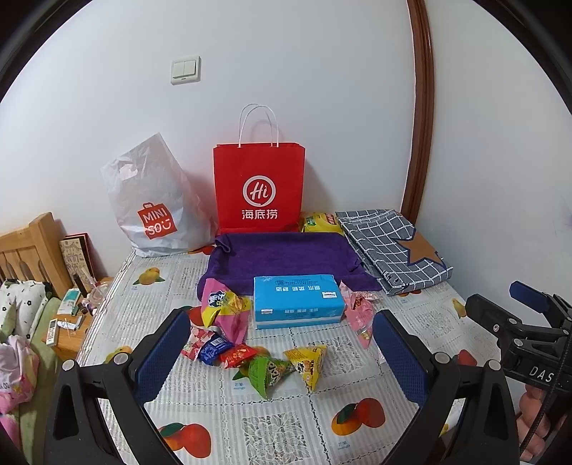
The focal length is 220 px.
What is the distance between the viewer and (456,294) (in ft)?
1.47

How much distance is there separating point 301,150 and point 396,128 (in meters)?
0.42

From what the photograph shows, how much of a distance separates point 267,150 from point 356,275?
35.9 centimetres

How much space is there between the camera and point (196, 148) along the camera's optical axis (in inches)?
22.35

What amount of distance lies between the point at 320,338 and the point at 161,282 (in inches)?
14.63

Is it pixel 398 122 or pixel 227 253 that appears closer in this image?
pixel 227 253

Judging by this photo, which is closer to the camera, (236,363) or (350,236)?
(236,363)

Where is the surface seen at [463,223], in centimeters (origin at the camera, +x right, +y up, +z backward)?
(58.2, 8.1, -52.5)

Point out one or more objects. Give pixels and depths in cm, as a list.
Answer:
- yellow triangular pack (309,361): 29.2 cm
- pink-and-yellow bag (225,311): 34.0 cm
- green triangular pack (266,370): 25.1 cm
- table (286,425): 22.4 cm
- purple cloth tray (286,256): 57.1 cm
- blue tissue box (298,300): 36.2 cm

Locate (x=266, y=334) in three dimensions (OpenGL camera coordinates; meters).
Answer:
(-0.027, -0.150, -0.365)

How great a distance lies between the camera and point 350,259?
0.52m

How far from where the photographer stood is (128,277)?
457 mm

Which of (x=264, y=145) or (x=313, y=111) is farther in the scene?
(x=313, y=111)

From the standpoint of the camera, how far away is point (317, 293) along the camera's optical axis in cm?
37.6

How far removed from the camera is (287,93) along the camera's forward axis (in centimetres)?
53.0

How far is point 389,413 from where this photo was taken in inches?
8.91

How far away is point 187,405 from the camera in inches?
9.20

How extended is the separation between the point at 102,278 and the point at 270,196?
0.80m
